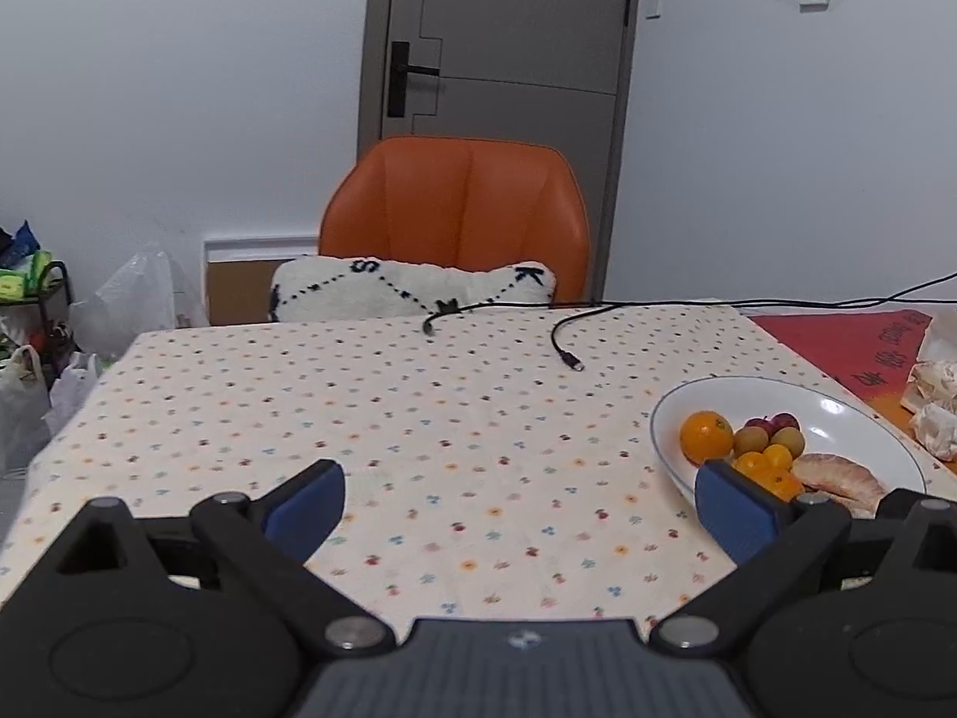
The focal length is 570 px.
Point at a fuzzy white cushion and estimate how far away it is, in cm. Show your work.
Location: (414, 287)
Edges: (270, 289), (555, 289)
Size in pixels = 555 - 270 = 285 px
Real size ≈ 47.4 cm
Distance = focal length * real size / size in pixels = 570 * 47.4 / 285 = 94.8 cm
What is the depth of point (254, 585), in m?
0.067
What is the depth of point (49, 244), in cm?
134.3
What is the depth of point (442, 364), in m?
0.505
